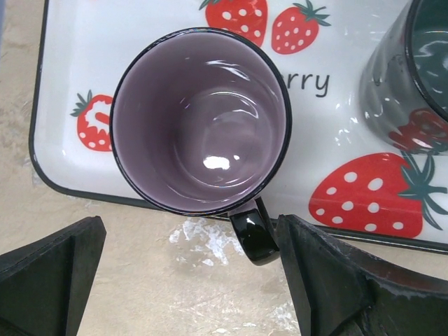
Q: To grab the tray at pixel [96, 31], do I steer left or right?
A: left
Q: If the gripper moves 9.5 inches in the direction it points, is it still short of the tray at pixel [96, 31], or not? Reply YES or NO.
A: NO
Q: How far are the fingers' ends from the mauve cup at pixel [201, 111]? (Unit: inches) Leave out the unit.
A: 3.5
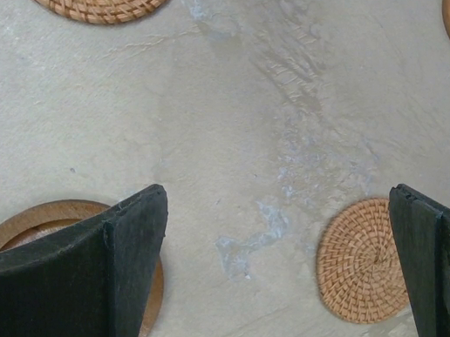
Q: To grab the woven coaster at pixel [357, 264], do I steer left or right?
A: right
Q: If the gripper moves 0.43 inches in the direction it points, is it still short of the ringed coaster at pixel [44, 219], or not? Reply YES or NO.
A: YES
